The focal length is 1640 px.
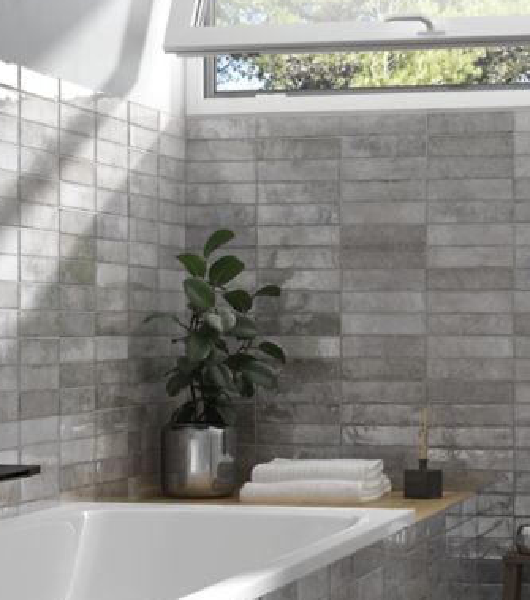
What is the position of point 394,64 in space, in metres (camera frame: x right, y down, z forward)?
(0.40, -0.72, 5.00)

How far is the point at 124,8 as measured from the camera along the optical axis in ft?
15.2

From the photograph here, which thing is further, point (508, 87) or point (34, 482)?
point (508, 87)

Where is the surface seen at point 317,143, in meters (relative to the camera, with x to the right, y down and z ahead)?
(0.16, -0.47, 4.98)

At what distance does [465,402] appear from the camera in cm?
485

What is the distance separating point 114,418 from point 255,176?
3.05 ft

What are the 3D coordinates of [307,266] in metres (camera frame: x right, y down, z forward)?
(0.13, -0.10, 4.98)

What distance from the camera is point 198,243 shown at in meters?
5.08

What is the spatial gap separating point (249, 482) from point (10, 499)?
1047 millimetres

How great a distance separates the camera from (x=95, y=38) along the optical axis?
4.42 metres

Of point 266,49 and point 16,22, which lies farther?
point 266,49

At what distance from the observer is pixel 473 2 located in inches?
188

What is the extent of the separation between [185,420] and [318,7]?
129cm

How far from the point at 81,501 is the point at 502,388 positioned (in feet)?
4.27

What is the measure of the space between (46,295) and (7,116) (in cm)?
48

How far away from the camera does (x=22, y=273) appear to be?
4.02 metres

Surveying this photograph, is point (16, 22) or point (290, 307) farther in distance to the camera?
point (290, 307)

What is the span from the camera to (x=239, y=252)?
504 centimetres

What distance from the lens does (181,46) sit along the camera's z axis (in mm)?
4836

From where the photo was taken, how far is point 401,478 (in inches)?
192

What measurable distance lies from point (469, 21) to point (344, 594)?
1959 mm
